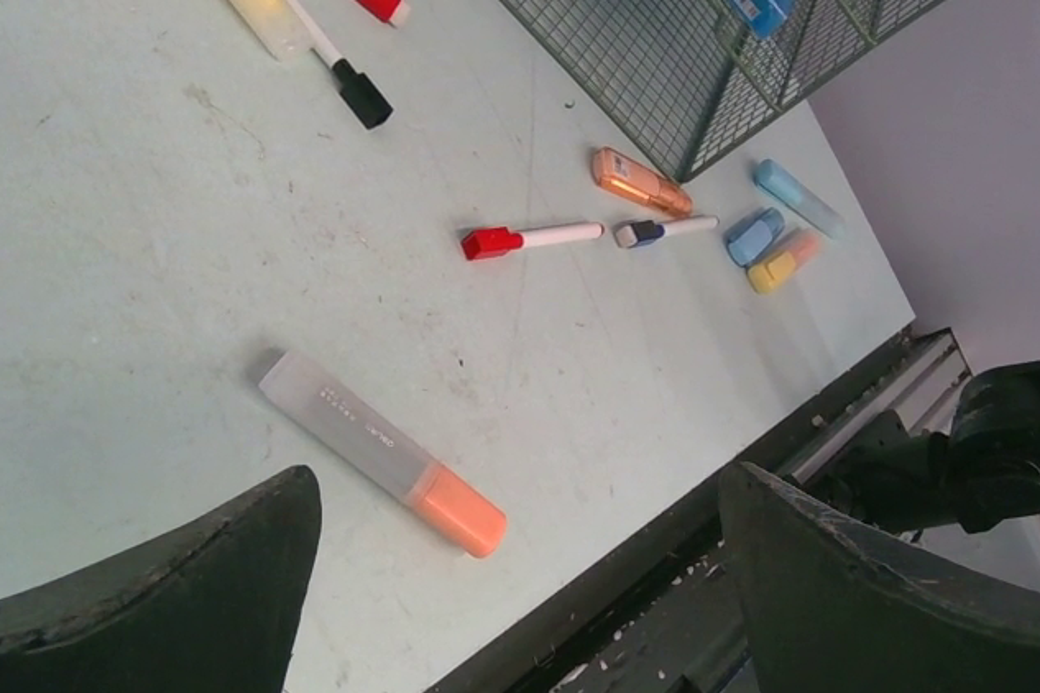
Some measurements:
Question: If the yellow highlighter near 768,275 got shoved away from the orange highlighter near 303,390, would it move to the right from the camera's view?
Answer: Yes

Question: Which side should I shove the yellow highlighter near 768,275 from, left or right, so it slides out of the frame across the closer side edge?
Answer: Left

Question: In a depth image where larger numbers mean farther from the camera, which would have the smaller value, the orange highlighter near 303,390 or the yellow highlighter near 768,275?
Answer: The orange highlighter

Question: If the yellow highlighter near 768,275 and the orange highlighter near 303,390 were towed in a line straight toward the camera, would the orange highlighter near 303,390 be in front?
Answer: Yes

